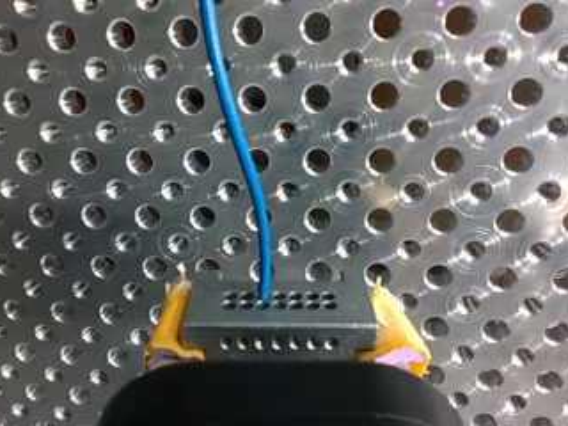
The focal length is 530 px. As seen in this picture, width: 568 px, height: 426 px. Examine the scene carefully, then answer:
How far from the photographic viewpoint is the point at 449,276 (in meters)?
0.183

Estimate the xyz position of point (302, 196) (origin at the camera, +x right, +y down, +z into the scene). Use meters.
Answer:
(0.006, -0.006, 0.178)

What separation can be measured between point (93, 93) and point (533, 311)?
16.3 cm

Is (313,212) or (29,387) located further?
(29,387)

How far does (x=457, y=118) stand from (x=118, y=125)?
10.8 cm

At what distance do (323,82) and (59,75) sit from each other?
3.37 inches

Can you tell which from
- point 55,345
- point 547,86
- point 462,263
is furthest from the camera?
point 55,345

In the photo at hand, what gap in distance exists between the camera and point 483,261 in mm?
178

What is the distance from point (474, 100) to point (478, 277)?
0.059m

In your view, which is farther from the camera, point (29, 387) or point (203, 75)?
point (29, 387)

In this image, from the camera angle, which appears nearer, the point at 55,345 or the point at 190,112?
the point at 190,112

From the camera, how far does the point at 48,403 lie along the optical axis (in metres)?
0.225

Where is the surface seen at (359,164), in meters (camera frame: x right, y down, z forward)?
(0.024, -0.016, 0.172)

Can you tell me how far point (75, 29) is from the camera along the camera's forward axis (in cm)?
16.8

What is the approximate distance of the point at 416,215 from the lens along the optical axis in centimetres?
17.5

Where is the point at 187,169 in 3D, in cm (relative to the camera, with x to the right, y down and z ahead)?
(-3.3, -1.5, 18.0)

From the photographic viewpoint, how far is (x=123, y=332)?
20.7 cm

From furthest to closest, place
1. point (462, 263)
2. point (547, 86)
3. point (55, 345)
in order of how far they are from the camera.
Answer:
point (55, 345)
point (462, 263)
point (547, 86)

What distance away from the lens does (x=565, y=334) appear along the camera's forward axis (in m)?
0.185

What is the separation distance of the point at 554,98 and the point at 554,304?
6.8 centimetres

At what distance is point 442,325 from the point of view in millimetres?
190

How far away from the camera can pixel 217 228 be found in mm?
186

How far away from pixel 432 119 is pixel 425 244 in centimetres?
4.1
